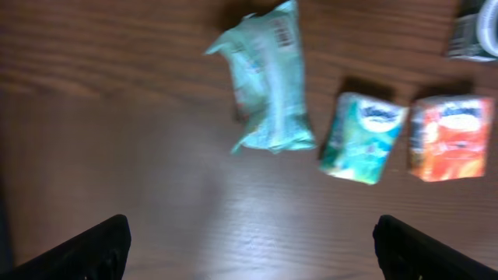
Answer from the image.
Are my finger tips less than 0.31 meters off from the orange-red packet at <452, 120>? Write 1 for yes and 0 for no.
1
